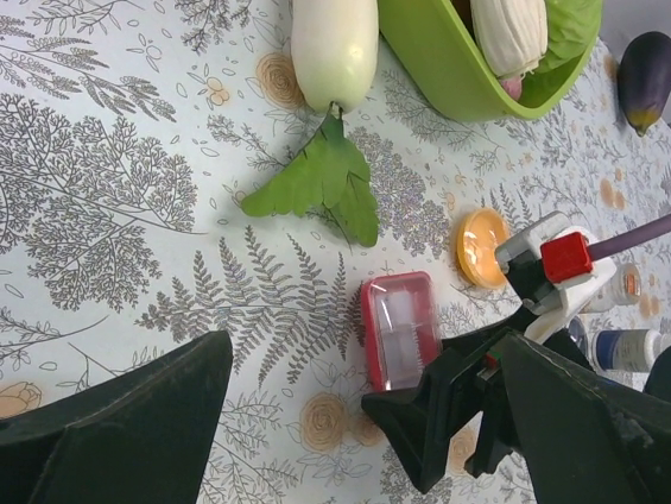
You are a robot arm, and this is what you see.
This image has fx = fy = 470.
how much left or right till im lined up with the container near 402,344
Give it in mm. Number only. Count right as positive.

25

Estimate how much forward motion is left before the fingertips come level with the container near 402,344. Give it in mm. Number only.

118

